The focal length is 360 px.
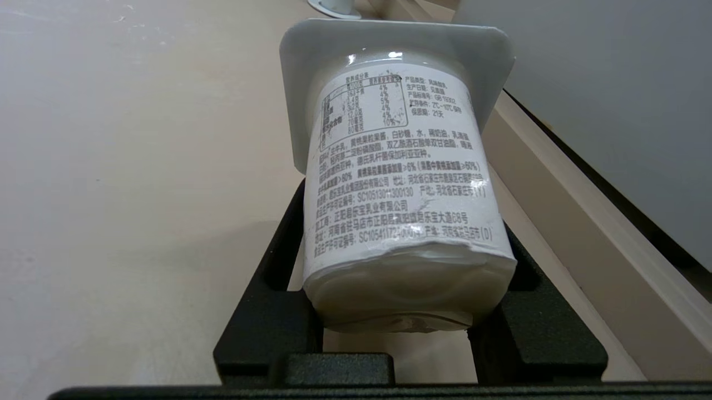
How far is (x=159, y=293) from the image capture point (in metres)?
0.107

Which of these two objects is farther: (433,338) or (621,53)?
(621,53)

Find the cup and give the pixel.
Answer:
[398,183]

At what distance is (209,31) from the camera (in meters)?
0.233

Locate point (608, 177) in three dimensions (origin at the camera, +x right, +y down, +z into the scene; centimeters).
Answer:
(17.3, -1.7, 24.7)

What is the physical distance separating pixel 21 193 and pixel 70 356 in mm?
60

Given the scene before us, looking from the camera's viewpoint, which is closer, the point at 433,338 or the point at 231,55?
the point at 433,338

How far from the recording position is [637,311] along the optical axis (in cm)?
15.4

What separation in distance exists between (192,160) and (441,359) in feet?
0.397

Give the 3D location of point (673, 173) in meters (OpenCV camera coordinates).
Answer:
(0.189, -0.017, 0.214)

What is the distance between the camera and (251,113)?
18.5cm

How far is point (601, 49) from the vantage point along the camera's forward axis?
9.69 inches

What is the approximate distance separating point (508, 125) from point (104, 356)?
0.235m

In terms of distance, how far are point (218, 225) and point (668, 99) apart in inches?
10.22

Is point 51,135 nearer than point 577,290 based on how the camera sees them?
Yes

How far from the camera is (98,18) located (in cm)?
20.2

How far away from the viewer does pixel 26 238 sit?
105mm

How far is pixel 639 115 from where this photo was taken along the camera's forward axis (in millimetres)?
228
